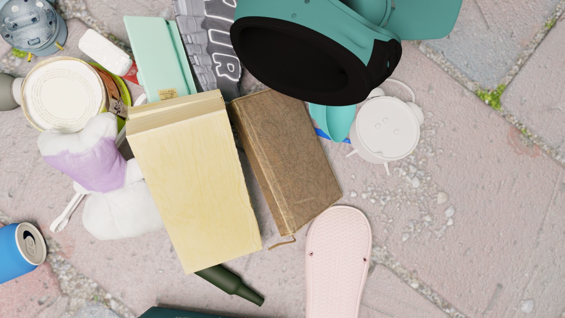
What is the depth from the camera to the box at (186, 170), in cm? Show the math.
Edge pixels: (170, 99), (215, 265)
Real size across the view: about 24.5 cm
Apparent size = sqrt((215 - 170)^2 + (265 - 99)^2) = 172 px
Focal length: about 410 px
Distance from the camera = focal length * real size / apparent size = 410 * 24.5 / 172 = 58.4 cm
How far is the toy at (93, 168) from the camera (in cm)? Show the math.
Edge pixels: (94, 116), (149, 232)
Real size across the view: about 18.8 cm
Apparent size = sqrt((149 - 94)^2 + (232 - 116)^2) = 128 px
Distance from the camera = focal length * real size / apparent size = 410 * 18.8 / 128 = 60.2 cm
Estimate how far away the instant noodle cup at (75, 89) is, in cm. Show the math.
Edge pixels: (20, 95), (130, 95)
Real size across the view: about 16.8 cm
Apparent size = 130 - 20 = 110 px
Distance from the camera = focal length * real size / apparent size = 410 * 16.8 / 110 = 62.6 cm
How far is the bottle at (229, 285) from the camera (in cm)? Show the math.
Edge pixels: (205, 268), (262, 303)
Real size across the view: about 10.8 cm
Apparent size = sqrt((262 - 205)^2 + (303 - 268)^2) = 67 px
Distance from the camera = focal length * real size / apparent size = 410 * 10.8 / 67 = 66.1 cm
